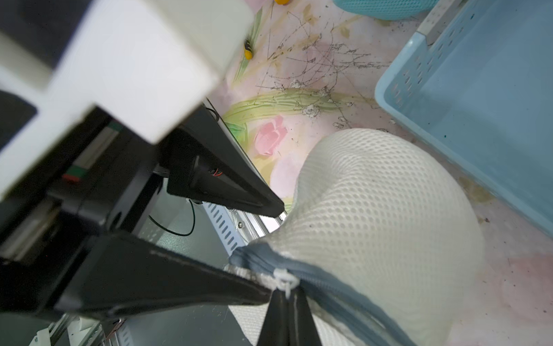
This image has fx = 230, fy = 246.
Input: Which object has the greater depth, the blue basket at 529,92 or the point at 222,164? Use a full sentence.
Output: Between the blue basket at 529,92 and the point at 222,164, the greater distance from the camera belongs to the blue basket at 529,92.
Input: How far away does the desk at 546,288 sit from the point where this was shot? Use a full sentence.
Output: The camera depth at the desk at 546,288 is 7.9 in.
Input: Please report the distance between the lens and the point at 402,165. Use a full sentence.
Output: The distance from the camera to the point at 402,165 is 5.1 in.
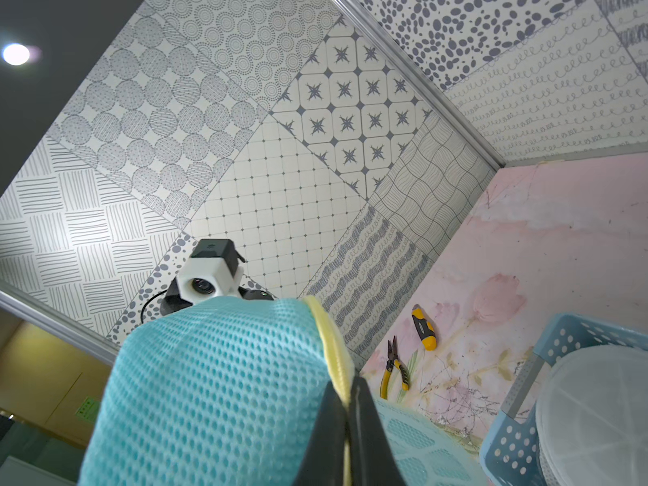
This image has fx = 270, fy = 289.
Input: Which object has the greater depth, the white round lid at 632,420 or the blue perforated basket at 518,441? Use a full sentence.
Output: Between the white round lid at 632,420 and the blue perforated basket at 518,441, the greater distance from the camera belongs to the blue perforated basket.
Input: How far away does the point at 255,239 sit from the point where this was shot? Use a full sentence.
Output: The camera depth at the point at 255,239 is 29.2 in.
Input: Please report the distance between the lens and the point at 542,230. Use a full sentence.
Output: The distance from the camera to the point at 542,230 is 20.4 in.
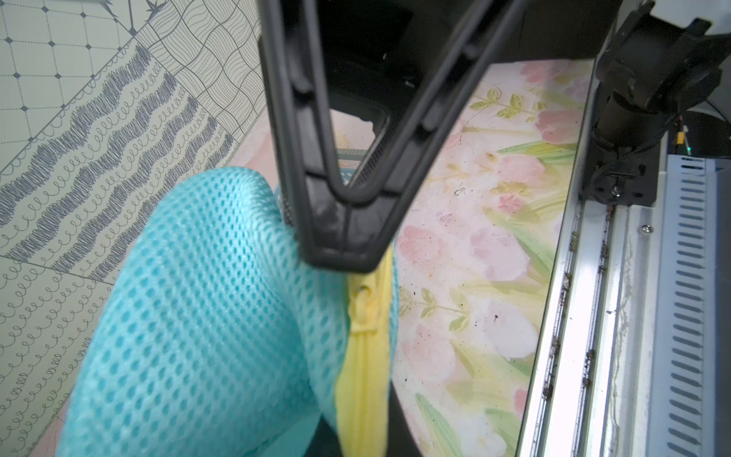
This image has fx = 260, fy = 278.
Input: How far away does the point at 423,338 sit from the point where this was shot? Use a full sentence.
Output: The camera depth at the point at 423,338 is 13.2 in.
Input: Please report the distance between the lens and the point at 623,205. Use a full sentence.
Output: The distance from the camera to the point at 623,205 is 12.6 in.
